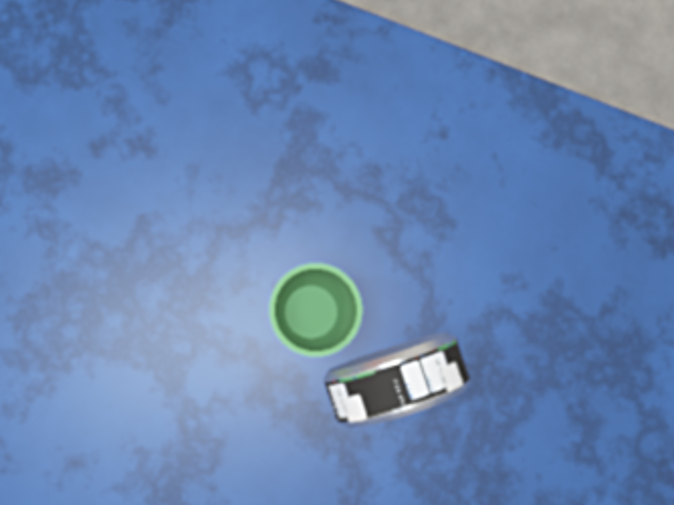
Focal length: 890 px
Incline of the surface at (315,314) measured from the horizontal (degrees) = 0
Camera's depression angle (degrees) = 82
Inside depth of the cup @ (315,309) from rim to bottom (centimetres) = 4.6
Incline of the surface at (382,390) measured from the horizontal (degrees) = 21
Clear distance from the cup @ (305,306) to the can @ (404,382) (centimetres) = 1.0
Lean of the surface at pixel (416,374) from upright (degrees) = 81
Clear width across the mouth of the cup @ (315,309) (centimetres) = 5.0
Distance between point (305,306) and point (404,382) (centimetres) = 10.7
